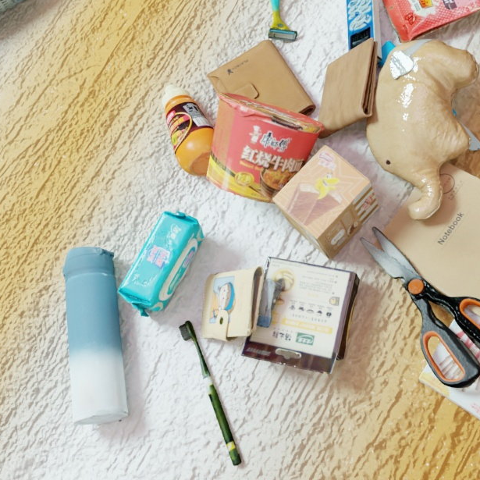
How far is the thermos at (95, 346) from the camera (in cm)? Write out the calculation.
Edge pixels: (86, 246), (101, 423)
Actual size across the line of sight ≈ 22.0 cm
Size in pixels = √((101 − 86)² + (423 − 246)²) = 178 px
Focal length ≈ 720 px
Depth = focal length × actual size ÷ size in pixels = 720 × 22.0 ÷ 178 = 89.0 cm
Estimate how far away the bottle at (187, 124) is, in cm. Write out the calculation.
Edge pixels: (178, 87), (202, 176)
Actual size across the line of sight ≈ 12.5 cm
Size in pixels = √((202 − 178)² + (176 − 87)²) = 92 px
Depth = focal length × actual size ÷ size in pixels = 720 × 12.5 ÷ 92 = 97.8 cm
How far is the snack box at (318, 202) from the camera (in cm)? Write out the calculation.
Edge pixels: (357, 169), (299, 231)
Actual size across the line of sight ≈ 10.5 cm
Size in pixels = √((357 − 299)² + (231 − 169)²) = 85 px
Depth = focal length × actual size ÷ size in pixels = 720 × 10.5 ÷ 85 = 88.9 cm
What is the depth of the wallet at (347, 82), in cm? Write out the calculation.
Edge pixels: (372, 38), (320, 137)
Actual size across the line of sight ≈ 14.6 cm
Size in pixels = √((372 − 320)² + (137 − 38)²) = 112 px
Depth = focal length × actual size ÷ size in pixels = 720 × 14.6 ÷ 112 = 93.9 cm
